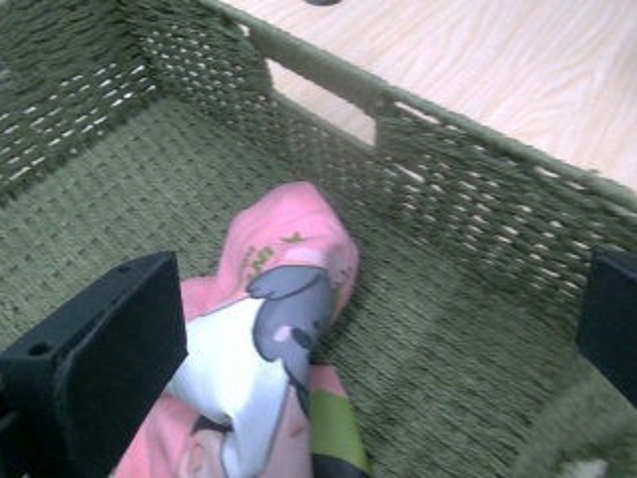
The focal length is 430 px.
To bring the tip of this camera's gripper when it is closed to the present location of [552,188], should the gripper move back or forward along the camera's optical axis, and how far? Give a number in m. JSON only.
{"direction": "forward", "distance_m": 0.064}

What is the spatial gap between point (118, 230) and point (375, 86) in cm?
20.0

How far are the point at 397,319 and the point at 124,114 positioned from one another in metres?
0.27

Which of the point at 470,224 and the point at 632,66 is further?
the point at 632,66

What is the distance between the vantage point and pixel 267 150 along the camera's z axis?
32.8 centimetres

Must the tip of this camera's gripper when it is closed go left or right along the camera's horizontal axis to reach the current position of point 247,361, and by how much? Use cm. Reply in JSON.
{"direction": "left", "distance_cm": 4.0}

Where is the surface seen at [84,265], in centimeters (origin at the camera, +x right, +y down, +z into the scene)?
(-15.0, 1.7, 28.3)

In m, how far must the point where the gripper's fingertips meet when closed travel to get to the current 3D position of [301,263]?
0.08

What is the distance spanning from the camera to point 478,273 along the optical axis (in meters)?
0.26

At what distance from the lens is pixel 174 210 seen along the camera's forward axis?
30.5cm

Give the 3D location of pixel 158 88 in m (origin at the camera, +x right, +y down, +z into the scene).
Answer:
(-0.136, -0.128, 0.370)

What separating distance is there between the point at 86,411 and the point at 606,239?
0.19 meters

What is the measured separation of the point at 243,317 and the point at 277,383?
0.03 m

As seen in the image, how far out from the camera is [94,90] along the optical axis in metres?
0.33

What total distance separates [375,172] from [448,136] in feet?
0.21

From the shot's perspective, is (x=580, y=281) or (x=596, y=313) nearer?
(x=596, y=313)

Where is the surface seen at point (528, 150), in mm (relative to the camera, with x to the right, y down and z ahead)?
(87, -37, 174)

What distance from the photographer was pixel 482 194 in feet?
0.68

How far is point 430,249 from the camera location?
280mm

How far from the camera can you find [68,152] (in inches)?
13.19

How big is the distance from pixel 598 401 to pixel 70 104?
370 mm

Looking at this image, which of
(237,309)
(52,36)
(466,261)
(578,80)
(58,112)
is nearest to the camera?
(237,309)

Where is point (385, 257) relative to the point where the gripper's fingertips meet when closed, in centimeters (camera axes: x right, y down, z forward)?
(2.8, 0.6, 16.8)

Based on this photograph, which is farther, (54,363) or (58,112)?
(58,112)

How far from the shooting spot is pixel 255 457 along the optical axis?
133 mm

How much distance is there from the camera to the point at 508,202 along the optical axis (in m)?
0.20

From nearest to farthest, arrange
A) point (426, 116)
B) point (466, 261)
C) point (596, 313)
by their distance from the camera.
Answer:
point (596, 313) → point (426, 116) → point (466, 261)
